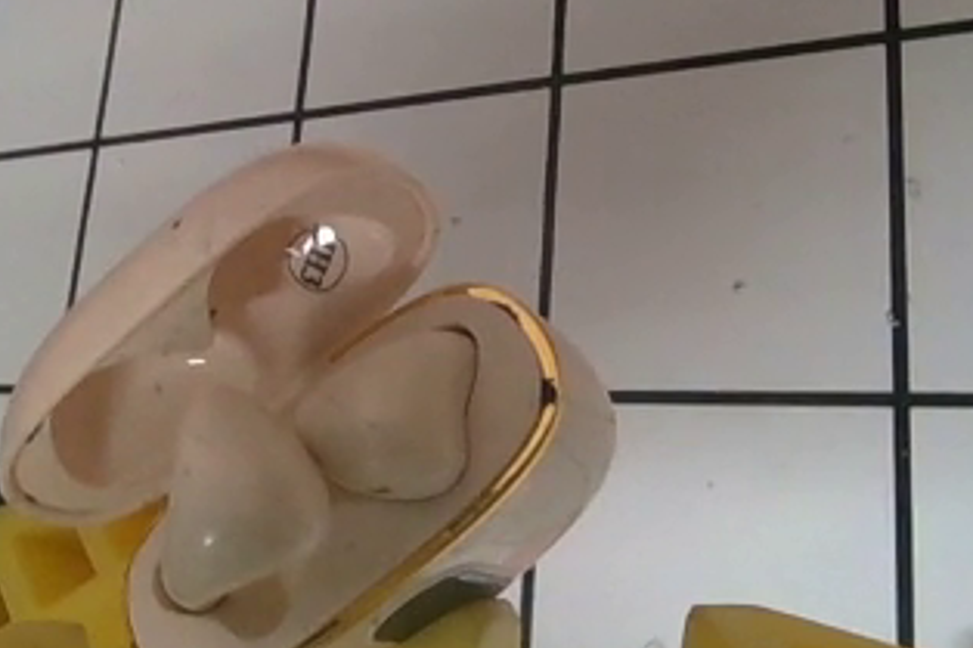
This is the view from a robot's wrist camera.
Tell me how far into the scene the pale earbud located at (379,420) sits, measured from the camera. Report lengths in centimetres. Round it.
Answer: About 11 centimetres from the camera.
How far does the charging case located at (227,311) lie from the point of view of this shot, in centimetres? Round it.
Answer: Estimated at 11 centimetres.
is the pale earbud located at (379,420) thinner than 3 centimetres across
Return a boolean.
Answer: True
